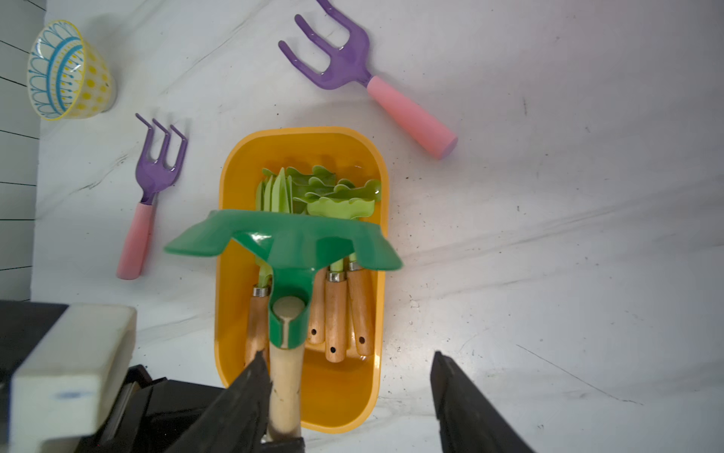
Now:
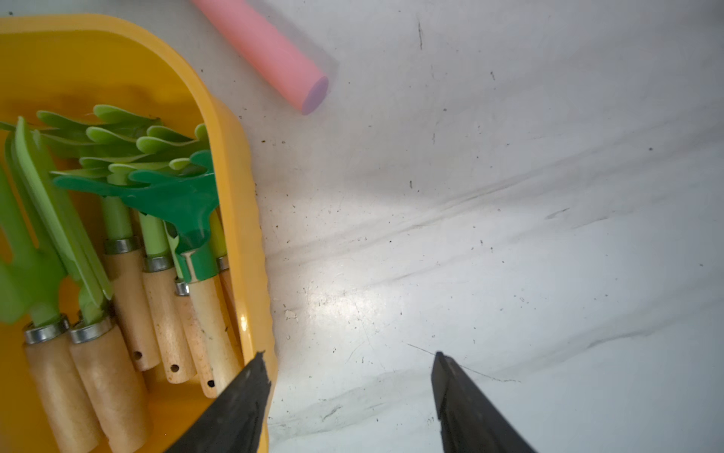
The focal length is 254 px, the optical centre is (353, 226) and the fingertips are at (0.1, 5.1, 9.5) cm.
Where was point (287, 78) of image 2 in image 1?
[432, 139]
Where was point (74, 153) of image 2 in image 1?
[298, 189]
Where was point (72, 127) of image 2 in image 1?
[299, 175]
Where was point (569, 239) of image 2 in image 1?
[681, 262]
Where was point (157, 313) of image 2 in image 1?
[317, 290]
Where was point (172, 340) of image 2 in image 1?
[317, 311]
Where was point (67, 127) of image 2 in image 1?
[297, 176]
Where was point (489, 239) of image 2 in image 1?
[594, 256]
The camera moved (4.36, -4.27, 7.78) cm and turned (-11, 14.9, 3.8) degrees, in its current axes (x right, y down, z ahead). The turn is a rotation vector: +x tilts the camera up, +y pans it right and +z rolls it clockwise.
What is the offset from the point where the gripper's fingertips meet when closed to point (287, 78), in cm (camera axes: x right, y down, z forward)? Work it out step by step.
In image 1: (432, 139)
Lens distortion: small
With the camera's turn undone = (432, 139) rotated by (11, -14.9, -3.8) degrees = (359, 82)
Shift in x = 359 − 287 = 72 px
Pixels from centre = 359 − 353 = 6 px
Depth = (focal length × move right − pixels from centre × move ahead) / shift = (254 × 4.36 − 6 × 7.78) / 72 = (1107.44 − 46.68) / 72 = 1060.76 / 72 = 14.7 cm
Right of the camera ≈ -3.9 cm
Down from the camera ≈ -8.0 cm
From the fingertips = (right, down, depth) − fingertips = (-3.9, -8.0, 14.7) − (0.1, 5.1, 9.5) = (-4.0, -13.1, 5.2) cm
Between the fingers? no
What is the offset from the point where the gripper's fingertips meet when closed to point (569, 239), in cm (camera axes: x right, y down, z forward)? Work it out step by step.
In image 1: (681, 262)
Lens distortion: small
With the camera's turn undone = (681, 262) rotated by (11, -14.9, -3.8) degrees = (547, 195)
Shift in y = 195 − 239 = -44 px
Pixels from centre = 195 − 226 = -31 px
Depth = (focal length × move down − pixels from centre × move ahead) / shift = (254 × (-4.27) − (-31) × 7.78) / (-44) = (-1084.58 − (-241.18)) / (-44) = -843.4 / (-44) = 19.2 cm
Right of the camera = (x − centre x) × depth / focal length = (569 − 353) × 19.2 / 254 = 16.3 cm
Down from the camera = (y − centre y) × depth / focal length = (239 − 226) × 19.2 / 254 = 1.0 cm
From the fingertips = (right, down, depth) − fingertips = (16.3, 1.0, 19.2) − (0.1, 5.1, 9.5) = (16.2, -4.1, 9.7) cm
Between the fingers? no
